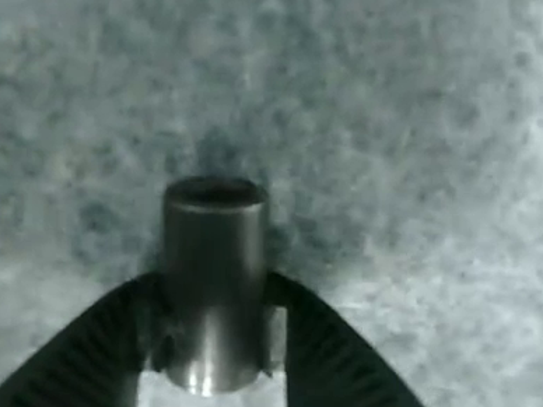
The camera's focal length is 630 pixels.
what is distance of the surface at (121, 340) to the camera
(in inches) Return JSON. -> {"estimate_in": 4.1}
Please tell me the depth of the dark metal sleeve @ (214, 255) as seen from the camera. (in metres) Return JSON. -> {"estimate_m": 0.107}
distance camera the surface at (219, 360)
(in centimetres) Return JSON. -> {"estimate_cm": 11.1}
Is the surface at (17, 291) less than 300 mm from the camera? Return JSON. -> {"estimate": true}
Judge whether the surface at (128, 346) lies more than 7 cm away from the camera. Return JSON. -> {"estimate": true}
